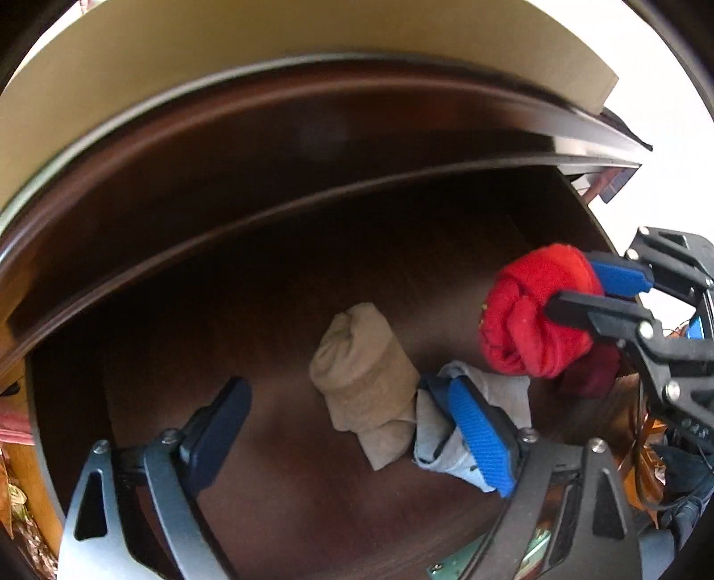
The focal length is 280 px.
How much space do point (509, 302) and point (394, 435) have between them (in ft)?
0.28

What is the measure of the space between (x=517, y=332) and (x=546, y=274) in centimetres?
2.6

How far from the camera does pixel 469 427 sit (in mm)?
90

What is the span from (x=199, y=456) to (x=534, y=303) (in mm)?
122

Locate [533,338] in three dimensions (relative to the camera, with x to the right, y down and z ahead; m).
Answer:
(0.063, 0.012, 0.077)

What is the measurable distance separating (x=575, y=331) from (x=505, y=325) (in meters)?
0.03

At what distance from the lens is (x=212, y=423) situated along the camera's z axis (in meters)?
0.08

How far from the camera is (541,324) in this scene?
3.11 inches

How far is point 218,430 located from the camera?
0.272ft

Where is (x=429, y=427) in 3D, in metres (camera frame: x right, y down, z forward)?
(0.040, 0.060, 0.119)

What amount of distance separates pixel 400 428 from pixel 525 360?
73mm

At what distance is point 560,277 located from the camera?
0.08 m

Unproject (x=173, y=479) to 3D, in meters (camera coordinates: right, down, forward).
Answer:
(-0.046, 0.047, 0.050)

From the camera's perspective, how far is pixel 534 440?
64mm

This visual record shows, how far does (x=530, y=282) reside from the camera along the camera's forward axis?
0.08m

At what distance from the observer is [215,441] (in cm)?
7.9

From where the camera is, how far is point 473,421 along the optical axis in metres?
0.09
